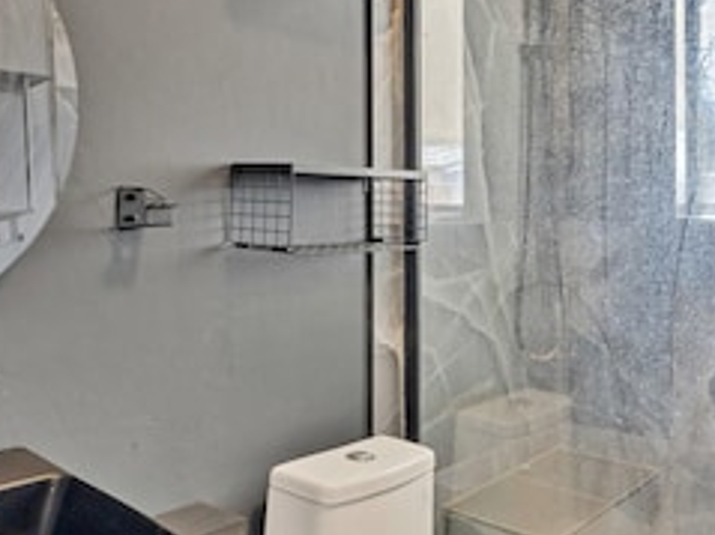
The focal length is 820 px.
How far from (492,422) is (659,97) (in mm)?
925

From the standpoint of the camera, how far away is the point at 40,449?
1.37m

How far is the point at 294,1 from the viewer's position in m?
1.81

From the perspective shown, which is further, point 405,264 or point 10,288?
point 405,264

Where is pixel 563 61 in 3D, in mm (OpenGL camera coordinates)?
(511, 515, -2028)

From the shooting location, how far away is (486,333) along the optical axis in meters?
2.20

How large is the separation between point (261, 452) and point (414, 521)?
35cm

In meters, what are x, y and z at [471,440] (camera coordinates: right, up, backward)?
(0.30, -0.46, -2.18)

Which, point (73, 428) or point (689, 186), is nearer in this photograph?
point (73, 428)

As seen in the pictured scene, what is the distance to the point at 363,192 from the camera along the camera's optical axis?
2019 millimetres

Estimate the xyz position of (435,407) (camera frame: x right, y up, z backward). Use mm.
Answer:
(202, -366, -2166)

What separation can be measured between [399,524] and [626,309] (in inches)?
28.9

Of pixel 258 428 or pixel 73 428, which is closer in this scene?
pixel 73 428

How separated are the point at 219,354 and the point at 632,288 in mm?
963

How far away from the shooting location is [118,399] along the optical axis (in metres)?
1.48

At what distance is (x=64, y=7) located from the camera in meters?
1.38

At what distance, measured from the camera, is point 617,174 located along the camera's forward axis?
1.93 meters

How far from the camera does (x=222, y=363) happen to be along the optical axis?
1.67 metres

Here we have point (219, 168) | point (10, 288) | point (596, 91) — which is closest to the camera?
point (10, 288)

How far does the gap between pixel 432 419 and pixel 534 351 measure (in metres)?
0.32

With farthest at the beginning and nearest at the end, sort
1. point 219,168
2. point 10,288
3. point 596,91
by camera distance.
point 596,91 > point 219,168 > point 10,288

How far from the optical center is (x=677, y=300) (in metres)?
1.84

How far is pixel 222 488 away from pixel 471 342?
2.67 ft
